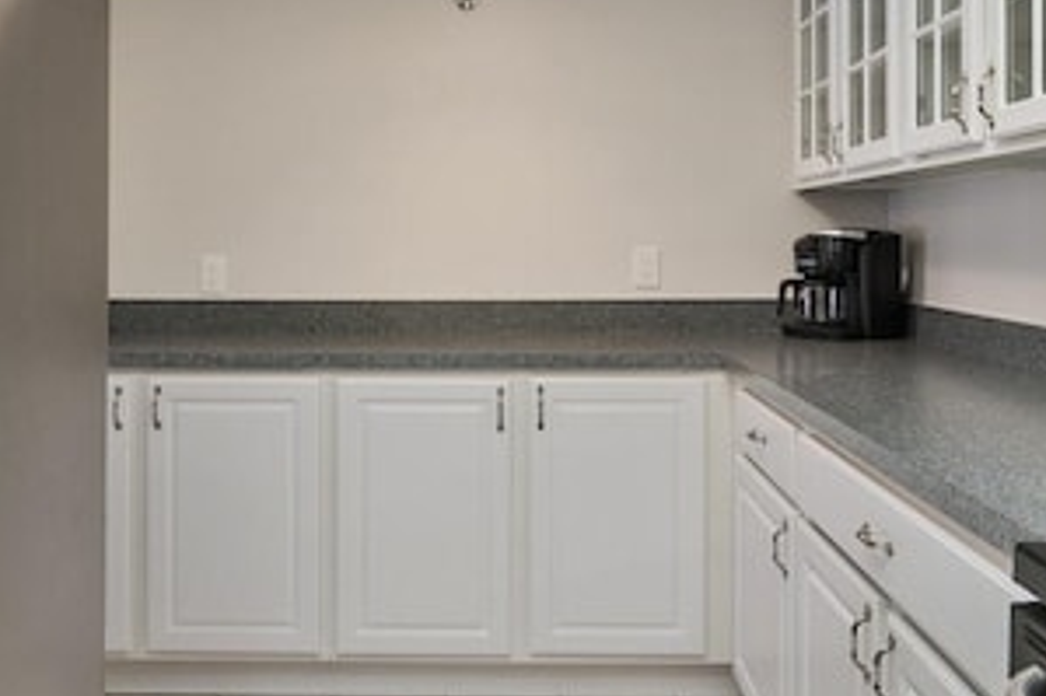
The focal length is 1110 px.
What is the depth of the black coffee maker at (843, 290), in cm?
301.2
